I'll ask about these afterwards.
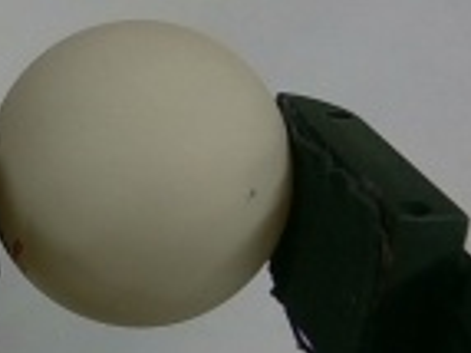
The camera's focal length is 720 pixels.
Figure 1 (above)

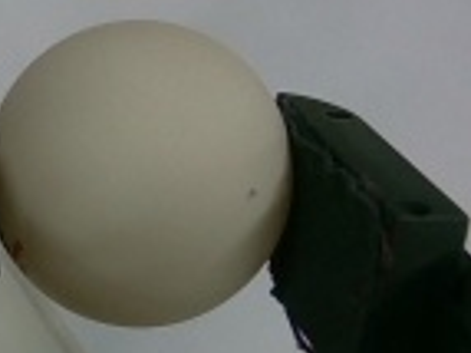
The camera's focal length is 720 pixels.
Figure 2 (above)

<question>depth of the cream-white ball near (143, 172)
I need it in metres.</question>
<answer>0.073</answer>
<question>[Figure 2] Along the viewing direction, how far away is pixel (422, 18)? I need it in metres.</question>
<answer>0.307</answer>
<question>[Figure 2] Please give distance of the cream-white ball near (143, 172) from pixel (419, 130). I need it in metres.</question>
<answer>0.228</answer>
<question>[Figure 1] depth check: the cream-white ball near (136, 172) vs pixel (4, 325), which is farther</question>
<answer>pixel (4, 325)</answer>
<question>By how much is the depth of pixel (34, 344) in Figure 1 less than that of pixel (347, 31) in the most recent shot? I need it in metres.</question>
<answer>0.056</answer>
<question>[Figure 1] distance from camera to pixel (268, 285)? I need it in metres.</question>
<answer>0.267</answer>
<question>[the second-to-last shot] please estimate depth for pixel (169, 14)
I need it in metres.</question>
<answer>0.308</answer>
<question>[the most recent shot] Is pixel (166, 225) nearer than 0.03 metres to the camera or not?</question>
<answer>no</answer>
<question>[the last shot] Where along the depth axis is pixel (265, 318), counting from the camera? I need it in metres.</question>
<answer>0.252</answer>
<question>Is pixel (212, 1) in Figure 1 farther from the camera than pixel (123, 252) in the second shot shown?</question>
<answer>yes</answer>
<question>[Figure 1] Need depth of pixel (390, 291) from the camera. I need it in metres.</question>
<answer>0.069</answer>
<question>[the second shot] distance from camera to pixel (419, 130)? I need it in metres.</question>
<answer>0.287</answer>
